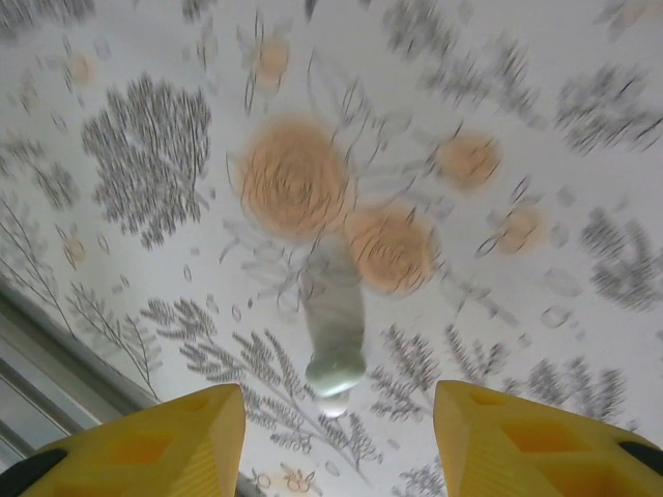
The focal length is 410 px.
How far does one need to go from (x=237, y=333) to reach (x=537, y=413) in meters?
0.11

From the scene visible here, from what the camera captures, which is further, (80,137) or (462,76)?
(80,137)

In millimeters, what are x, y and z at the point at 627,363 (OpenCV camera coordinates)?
(91, 36, 125)

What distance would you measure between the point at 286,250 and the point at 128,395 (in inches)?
3.92

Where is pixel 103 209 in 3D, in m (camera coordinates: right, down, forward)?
(-0.094, -0.016, 0.163)

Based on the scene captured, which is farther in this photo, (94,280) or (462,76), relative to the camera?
(94,280)

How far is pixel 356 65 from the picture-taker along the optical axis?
131 mm

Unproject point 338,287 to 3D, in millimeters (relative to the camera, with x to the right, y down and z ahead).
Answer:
(1, 14, 144)

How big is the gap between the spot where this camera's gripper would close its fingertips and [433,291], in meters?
0.06

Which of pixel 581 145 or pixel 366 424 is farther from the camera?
pixel 366 424

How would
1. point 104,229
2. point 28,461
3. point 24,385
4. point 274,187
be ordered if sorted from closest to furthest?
point 28,461 → point 274,187 → point 104,229 → point 24,385

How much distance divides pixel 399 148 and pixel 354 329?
0.211ft

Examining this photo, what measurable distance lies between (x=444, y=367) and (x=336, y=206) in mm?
67

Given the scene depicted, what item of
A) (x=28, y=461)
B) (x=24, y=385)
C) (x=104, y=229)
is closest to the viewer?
(x=28, y=461)

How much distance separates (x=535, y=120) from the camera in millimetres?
121

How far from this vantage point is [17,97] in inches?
6.48

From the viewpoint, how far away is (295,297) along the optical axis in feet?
0.49

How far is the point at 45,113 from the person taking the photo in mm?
162

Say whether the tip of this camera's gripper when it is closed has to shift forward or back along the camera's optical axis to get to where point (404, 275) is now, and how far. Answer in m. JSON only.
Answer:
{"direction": "forward", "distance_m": 0.044}

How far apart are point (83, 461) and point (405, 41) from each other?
0.13 metres

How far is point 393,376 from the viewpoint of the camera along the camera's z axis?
0.14 meters

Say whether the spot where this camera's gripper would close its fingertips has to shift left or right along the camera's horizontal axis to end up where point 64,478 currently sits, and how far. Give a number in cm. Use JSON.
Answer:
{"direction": "left", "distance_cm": 4.0}

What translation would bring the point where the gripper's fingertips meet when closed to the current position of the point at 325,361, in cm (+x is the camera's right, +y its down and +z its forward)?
(-0.4, 0.3, 4.5)

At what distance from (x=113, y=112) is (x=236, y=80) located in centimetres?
5.3

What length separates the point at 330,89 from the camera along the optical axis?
134 millimetres

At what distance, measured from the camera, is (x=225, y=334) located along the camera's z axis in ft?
0.52

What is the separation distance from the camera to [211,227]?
0.15 meters
